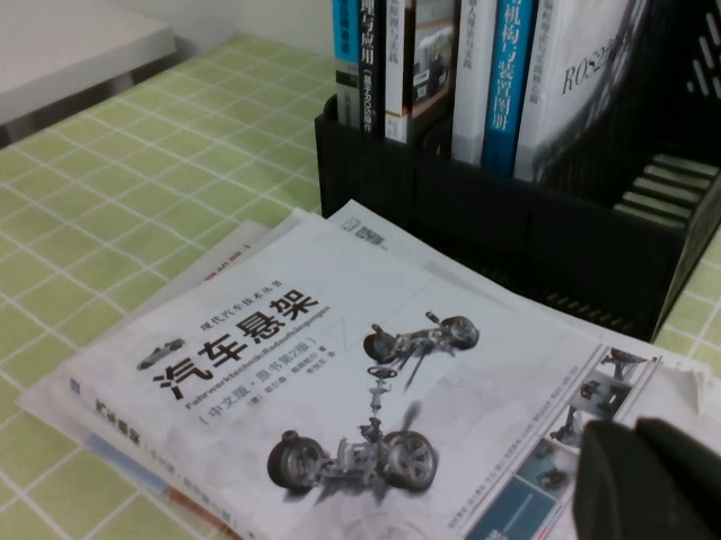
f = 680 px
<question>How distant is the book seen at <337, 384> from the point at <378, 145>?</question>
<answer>17.8 centimetres</answer>
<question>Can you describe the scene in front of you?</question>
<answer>I see a pile of books lying on a surface with a green checked pattern, the top one showing car suspension parts on its white cover. Behind the pile, several more books stand upright in a holder. Part of a dark object shows at the lower right edge, and a white surface is at the upper left.</answer>
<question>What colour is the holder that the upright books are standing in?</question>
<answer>The holder is black.</answer>
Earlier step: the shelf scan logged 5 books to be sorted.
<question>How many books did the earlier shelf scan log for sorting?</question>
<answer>The earlier shelf scan logged 5 books for sorting.</answer>
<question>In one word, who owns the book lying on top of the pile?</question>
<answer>Unknown</answer>
